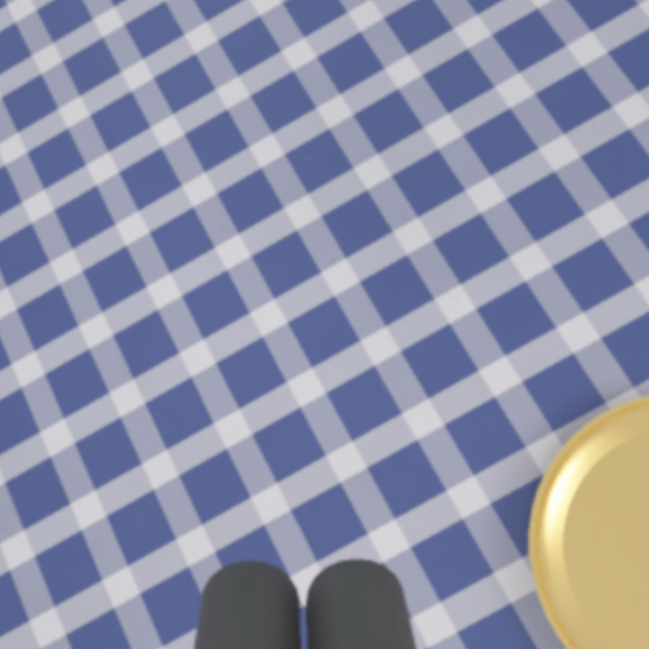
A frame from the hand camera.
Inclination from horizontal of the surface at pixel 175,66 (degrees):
0
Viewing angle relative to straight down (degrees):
18
